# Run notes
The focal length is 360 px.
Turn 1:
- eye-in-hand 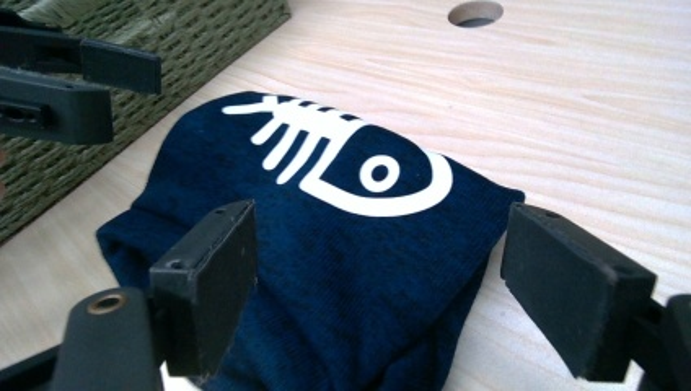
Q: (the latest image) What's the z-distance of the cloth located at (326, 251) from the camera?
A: 6.5 in
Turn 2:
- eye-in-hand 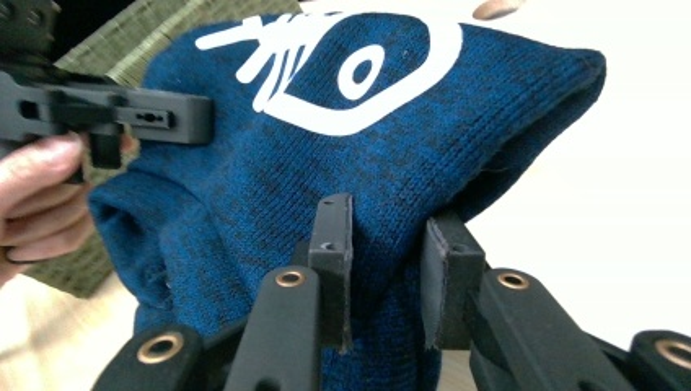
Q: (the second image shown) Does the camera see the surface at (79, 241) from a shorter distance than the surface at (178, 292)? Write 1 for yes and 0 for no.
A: 0
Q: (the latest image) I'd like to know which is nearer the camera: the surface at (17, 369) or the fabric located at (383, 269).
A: the fabric located at (383, 269)
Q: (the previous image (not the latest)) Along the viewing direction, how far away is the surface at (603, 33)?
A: 10.8 in
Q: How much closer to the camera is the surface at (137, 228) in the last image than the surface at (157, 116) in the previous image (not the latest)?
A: 6.6 in
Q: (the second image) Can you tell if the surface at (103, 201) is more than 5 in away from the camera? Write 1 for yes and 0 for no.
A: 1
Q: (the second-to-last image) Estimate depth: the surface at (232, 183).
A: 8.3 in
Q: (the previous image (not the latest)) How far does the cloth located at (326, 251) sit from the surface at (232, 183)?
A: 3.3 in
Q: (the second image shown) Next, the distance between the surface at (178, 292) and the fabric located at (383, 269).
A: 3.5 in
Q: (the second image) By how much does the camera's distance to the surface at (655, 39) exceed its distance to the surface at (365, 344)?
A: 5.6 in
